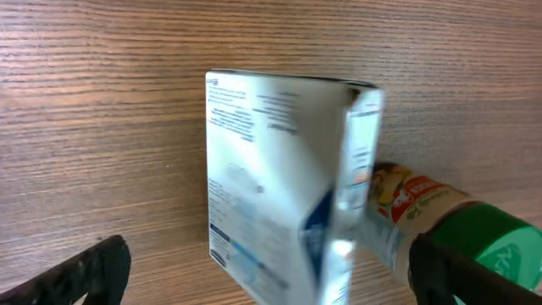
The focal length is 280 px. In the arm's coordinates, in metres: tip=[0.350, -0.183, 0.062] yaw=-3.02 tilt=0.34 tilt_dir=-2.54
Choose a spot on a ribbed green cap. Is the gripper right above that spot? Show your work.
Ribbed green cap: pixel (492, 236)
Where the gripper would land: (250, 210)
Offset right in the image: about 0.103 m
Offset up in the image: about -0.012 m
Image right, in the arm's axes = (cos(yaw), sin(yaw)) = (cos(-3.02), sin(-3.02)) = (-0.993, -0.121)
Image up, in the arm's axes = (-sin(yaw), cos(yaw)) = (0.121, -0.993)
Move = offset right * image right + offset up * image up = 0.103 * (-0.993, -0.121) + (-0.012) * (0.121, -0.993) = (-0.104, -0.001) m
New position = tip + move = (0.350, -0.183) + (-0.104, -0.001) = (0.246, -0.184) m
Distance to move = sqrt((-0.104)^2 + (-0.001)^2) = 0.104 m
Lined up (within 0.02 m)? 0.104 >= 0.02, so no
